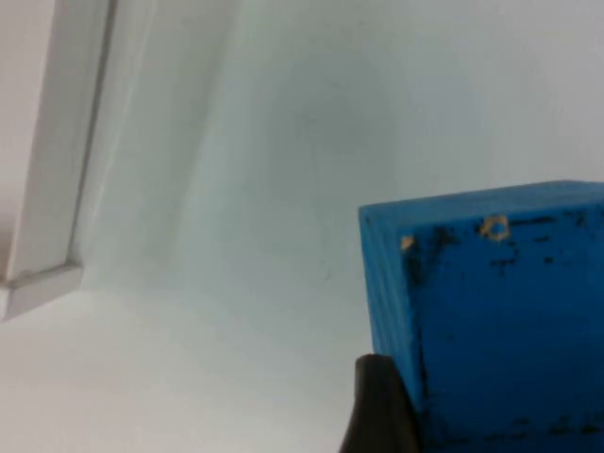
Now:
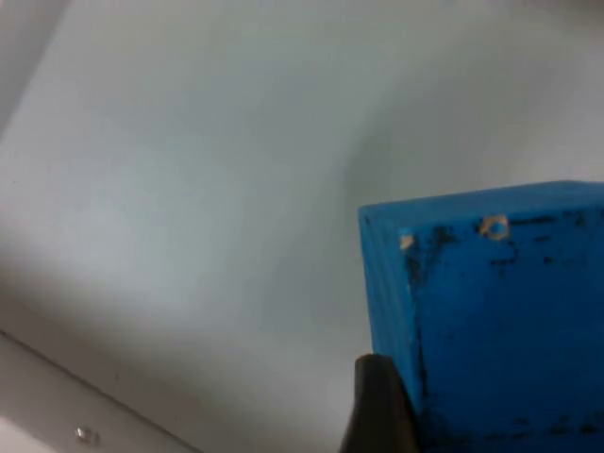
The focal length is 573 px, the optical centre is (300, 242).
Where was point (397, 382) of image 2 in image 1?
on the gripper
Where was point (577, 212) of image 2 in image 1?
on the gripper
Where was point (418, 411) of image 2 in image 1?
on the gripper
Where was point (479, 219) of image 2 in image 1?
on the gripper
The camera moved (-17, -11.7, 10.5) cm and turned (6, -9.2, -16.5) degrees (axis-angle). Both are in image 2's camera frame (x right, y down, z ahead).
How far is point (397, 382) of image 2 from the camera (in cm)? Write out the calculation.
Same point in image 1: it moves with the camera, so can't triangulate
Estimated depth: about 10.1 cm
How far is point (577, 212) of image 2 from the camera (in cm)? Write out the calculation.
Same point in image 1: it moves with the camera, so can't triangulate
Estimated depth: about 9.6 cm
